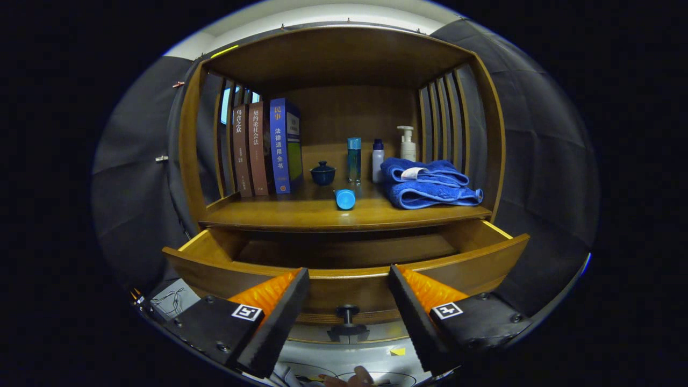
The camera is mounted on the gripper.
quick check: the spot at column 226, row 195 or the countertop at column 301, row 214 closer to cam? The countertop at column 301, row 214 is nearer the lens.
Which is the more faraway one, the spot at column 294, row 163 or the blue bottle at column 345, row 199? The spot at column 294, row 163 is the more distant one.
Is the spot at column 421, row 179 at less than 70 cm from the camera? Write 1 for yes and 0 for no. 1
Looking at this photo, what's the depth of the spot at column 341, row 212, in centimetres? Looks like 30.2 cm.
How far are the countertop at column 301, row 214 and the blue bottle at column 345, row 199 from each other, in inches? Estimated: 3.3 in.
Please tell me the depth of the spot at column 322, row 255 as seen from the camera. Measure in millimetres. Approximately 354 mm.
